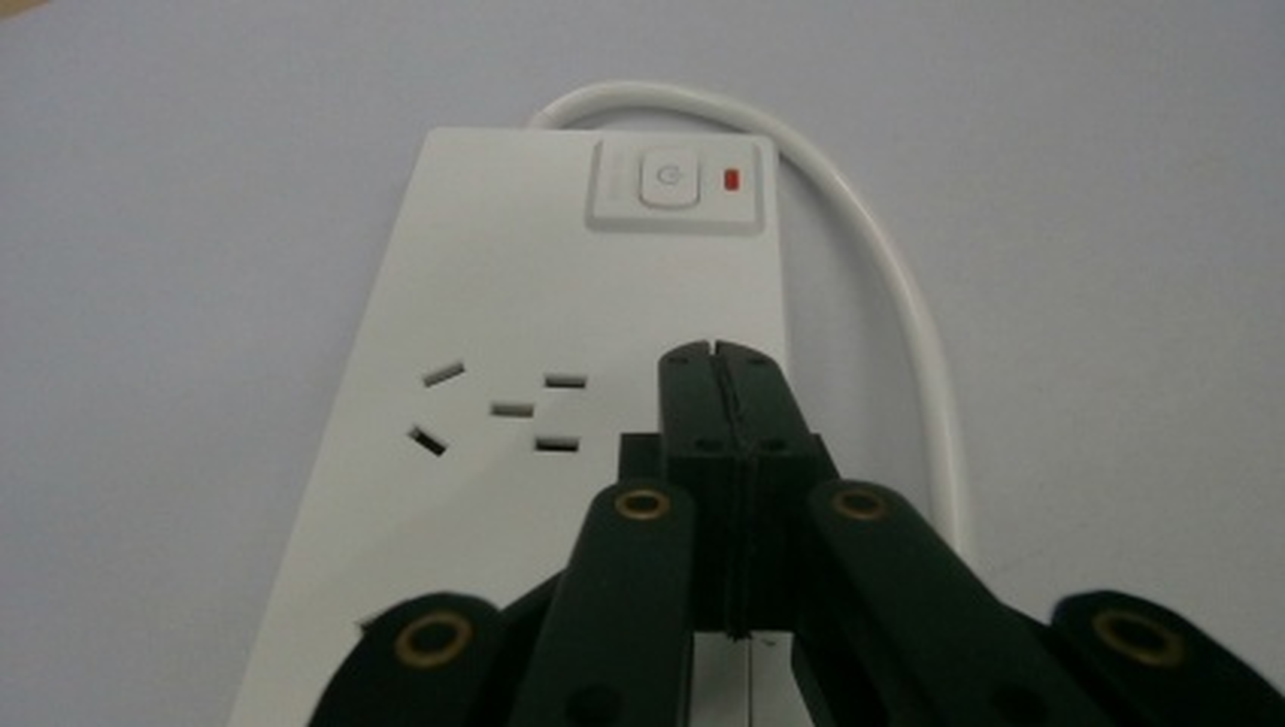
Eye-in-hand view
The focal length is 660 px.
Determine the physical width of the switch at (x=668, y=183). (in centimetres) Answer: approximately 1.2 centimetres
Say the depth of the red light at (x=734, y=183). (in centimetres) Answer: approximately 14.8 centimetres
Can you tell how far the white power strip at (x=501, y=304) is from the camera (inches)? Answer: approximately 5.2 inches
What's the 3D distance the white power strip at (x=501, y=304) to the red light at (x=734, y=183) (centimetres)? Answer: approximately 5.9 centimetres
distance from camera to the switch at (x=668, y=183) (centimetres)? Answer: approximately 14.7 centimetres
